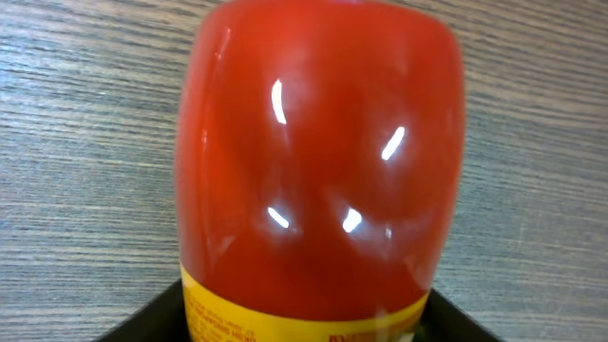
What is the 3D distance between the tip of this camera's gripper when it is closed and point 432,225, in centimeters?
5.6

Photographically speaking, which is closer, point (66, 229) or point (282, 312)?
point (282, 312)

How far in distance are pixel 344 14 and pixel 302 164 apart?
0.052 metres

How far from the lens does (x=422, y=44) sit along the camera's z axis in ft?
0.363

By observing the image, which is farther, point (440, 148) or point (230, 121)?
point (440, 148)

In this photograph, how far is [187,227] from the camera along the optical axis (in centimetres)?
9.2

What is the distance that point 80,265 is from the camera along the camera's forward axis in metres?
0.097

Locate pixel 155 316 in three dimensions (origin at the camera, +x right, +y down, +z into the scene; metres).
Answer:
(-0.030, 0.030, 0.063)

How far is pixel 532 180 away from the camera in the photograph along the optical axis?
131 mm

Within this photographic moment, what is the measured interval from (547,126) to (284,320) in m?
0.136

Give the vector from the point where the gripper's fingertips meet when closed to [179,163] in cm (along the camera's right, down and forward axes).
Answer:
(-3.8, -3.7, 0.2)

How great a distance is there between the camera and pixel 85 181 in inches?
3.74

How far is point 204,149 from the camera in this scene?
90mm

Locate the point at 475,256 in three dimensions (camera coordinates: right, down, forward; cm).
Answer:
(7.4, 3.7, 12.9)

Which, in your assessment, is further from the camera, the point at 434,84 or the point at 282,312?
the point at 434,84

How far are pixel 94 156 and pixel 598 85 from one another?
199 mm

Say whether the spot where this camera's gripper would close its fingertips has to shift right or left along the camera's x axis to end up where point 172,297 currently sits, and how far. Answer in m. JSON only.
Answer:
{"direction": "left", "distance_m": 0.030}

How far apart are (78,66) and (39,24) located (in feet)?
0.047

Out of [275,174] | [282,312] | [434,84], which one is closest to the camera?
[282,312]

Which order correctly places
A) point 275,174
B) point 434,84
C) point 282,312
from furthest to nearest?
1. point 434,84
2. point 275,174
3. point 282,312

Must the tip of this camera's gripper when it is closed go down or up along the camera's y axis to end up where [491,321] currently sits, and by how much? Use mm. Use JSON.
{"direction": "down", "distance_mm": 32}

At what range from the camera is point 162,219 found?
0.332 ft

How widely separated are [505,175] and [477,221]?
0.075ft

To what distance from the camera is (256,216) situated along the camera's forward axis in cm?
8.1

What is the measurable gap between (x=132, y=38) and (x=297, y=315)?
0.299ft

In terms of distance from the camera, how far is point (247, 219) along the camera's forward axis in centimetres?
8.0

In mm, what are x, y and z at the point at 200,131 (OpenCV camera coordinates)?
(-30, -11, 92)
